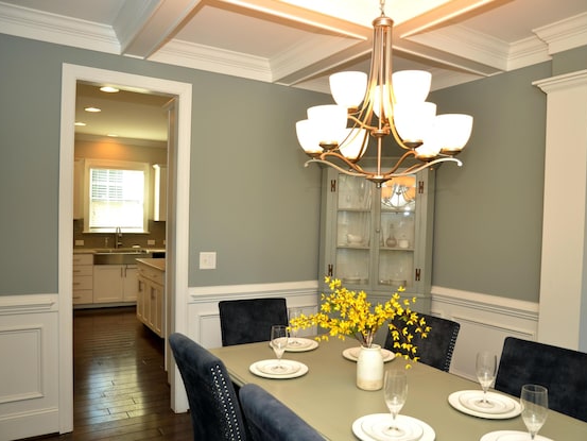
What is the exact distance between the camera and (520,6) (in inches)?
107

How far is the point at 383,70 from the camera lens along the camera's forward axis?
2.25 metres

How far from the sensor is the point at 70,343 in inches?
124

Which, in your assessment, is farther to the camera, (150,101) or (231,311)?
(150,101)

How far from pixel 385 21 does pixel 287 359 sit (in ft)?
5.28

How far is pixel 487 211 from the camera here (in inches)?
139

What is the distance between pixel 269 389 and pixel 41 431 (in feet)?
6.32

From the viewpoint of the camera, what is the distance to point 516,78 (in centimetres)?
336

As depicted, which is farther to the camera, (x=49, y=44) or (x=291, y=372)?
(x=49, y=44)

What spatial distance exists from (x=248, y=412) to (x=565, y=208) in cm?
247

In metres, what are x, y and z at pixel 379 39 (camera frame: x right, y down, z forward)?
(0.39, -0.81, 2.21)

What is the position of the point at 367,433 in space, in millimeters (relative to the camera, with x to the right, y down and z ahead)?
(238, 679, 1571)

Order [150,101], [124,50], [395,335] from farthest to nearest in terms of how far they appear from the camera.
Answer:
1. [150,101]
2. [124,50]
3. [395,335]

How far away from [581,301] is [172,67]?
3012mm

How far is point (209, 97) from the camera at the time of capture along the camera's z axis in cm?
356

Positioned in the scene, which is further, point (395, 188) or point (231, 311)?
point (395, 188)

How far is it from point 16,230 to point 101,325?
3.70 m

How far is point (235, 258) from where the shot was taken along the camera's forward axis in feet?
12.1

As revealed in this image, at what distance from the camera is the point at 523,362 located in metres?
2.16

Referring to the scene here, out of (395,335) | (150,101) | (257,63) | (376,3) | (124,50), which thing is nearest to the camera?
(395,335)

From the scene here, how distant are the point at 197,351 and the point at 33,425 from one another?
1954 millimetres

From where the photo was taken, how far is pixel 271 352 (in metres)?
2.53

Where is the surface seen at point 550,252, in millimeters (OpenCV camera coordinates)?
(1592, 197, 3038)
